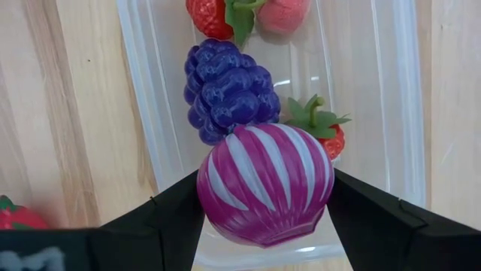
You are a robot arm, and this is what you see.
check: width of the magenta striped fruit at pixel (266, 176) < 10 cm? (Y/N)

Y

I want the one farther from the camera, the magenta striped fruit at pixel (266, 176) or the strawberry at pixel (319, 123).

the strawberry

